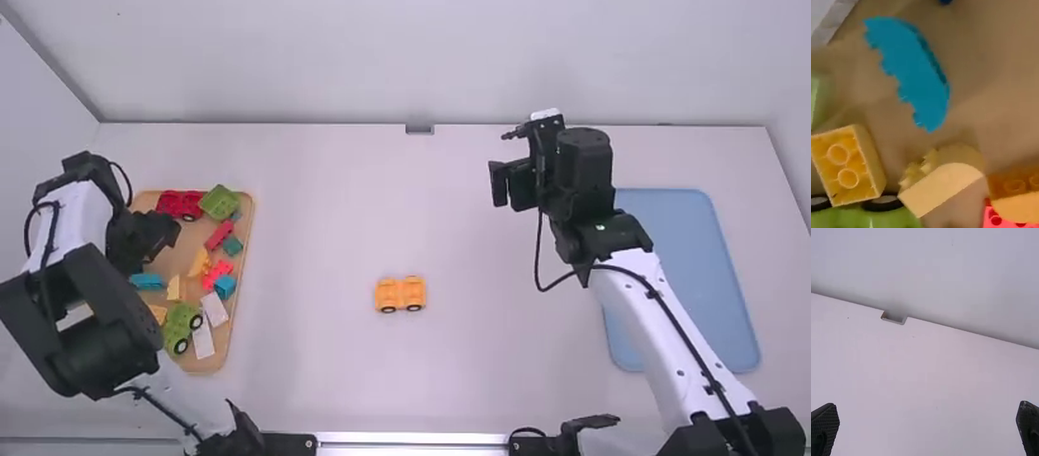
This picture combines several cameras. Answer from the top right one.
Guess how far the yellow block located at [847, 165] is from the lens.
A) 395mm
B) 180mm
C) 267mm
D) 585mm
B
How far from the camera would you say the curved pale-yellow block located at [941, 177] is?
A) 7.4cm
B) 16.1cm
B
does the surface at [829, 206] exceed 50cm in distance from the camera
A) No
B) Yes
A
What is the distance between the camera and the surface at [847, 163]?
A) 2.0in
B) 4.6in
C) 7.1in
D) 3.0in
C
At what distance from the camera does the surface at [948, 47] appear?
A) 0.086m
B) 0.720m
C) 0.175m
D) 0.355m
C
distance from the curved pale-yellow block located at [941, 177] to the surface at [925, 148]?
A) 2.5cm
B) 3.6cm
B
